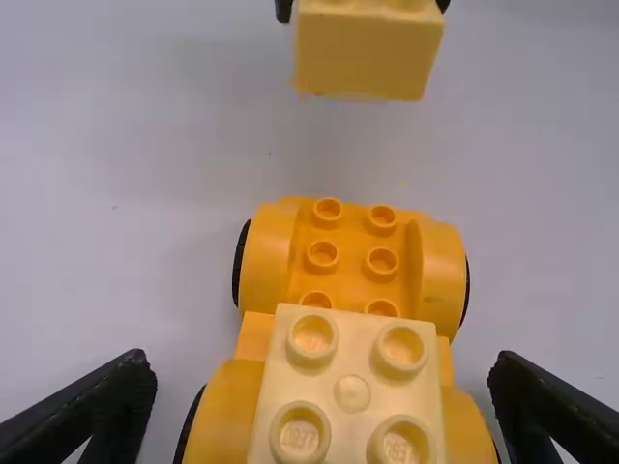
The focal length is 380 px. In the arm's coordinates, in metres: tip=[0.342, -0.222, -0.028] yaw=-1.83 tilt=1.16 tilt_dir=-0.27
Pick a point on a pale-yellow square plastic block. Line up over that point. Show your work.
Pale-yellow square plastic block: pixel (351, 387)
Spot straight below the gripper: (319, 372)
Offset right in the picture ≈ 0.005 m
Offset up in the picture ≈ -0.013 m
Picture right, in the arm's axes = (cos(yaw), sin(yaw)) = (cos(-1.83), sin(-1.83)) = (-0.256, -0.967)
Picture up, in the arm's axes = (-sin(yaw), cos(yaw)) = (0.967, -0.256)
Move = offset right × picture right + offset up × picture up = 0.005 × (-0.256, -0.967) + (-0.013) × (0.967, -0.256) = (-0.014, -0.002) m
Target = tip + move = (0.342, -0.222) + (-0.014, -0.002) = (0.328, -0.224) m
Distance to move = √((-0.014)² + (-0.002)²) = 0.014 m
Lined up to begin with (within 0.02 m)? 0.014 < 0.02, so yes
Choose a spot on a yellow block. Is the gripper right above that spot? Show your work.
Yellow block: pixel (381, 260)
Spot straight below the gripper: (319, 372)
Offset right in the picture ≈ 0.017 m
Offset up in the picture ≈ 0.028 m
Picture right, in the arm's axes = (cos(yaw), sin(yaw)) = (cos(-1.83), sin(-1.83)) = (-0.256, -0.967)
Picture up, in the arm's axes = (-sin(yaw), cos(yaw)) = (0.967, -0.256)
Move = offset right × picture right + offset up × picture up = 0.017 × (-0.256, -0.967) + 0.028 × (0.967, -0.256) = (0.023, -0.024) m
Target = tip + move = (0.342, -0.222) + (0.023, -0.024) = (0.365, -0.246) m
Distance to move = √(0.023² + (-0.024)²) = 0.033 m
Lined up (within 0.02 m)? 0.033 ≥ 0.02, so no
